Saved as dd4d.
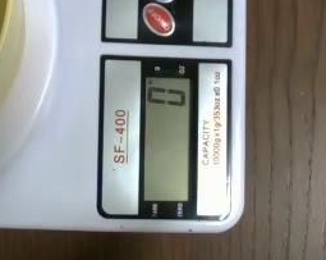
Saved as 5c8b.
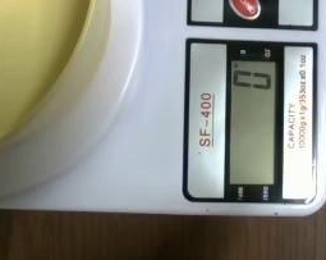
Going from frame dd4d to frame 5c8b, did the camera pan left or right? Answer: left
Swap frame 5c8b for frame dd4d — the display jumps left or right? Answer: left
